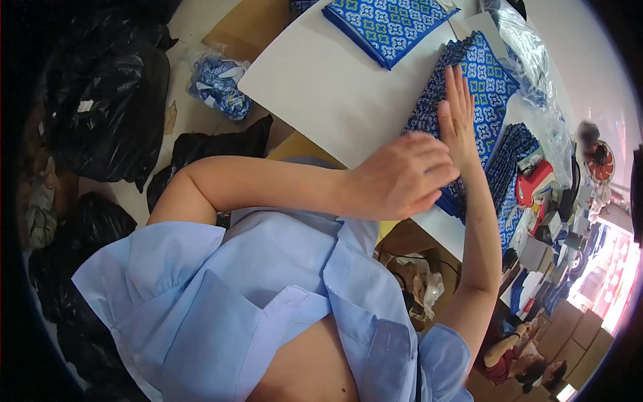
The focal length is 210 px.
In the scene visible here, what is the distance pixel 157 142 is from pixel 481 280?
1.449 meters

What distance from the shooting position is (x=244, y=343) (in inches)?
3.37

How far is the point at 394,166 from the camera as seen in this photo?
0.194 m

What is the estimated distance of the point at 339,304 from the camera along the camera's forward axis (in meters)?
0.157

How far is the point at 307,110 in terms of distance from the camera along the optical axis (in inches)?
11.08

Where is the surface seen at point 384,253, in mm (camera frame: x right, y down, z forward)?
(211, 226, 769)

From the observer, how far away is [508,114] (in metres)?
0.354

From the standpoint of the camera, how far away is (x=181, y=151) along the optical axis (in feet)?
2.354

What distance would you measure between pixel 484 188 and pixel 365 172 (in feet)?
0.614

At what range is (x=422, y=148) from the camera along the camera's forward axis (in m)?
0.199

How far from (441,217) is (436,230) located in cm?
3.0

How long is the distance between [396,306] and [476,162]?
0.739 ft

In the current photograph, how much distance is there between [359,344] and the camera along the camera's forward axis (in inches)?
5.32

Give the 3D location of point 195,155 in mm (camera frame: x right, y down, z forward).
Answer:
(-571, -169, 723)

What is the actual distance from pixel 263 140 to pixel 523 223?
3.351 ft

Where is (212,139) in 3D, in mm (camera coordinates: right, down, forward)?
(-497, -235, 739)

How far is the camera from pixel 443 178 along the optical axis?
0.189 metres
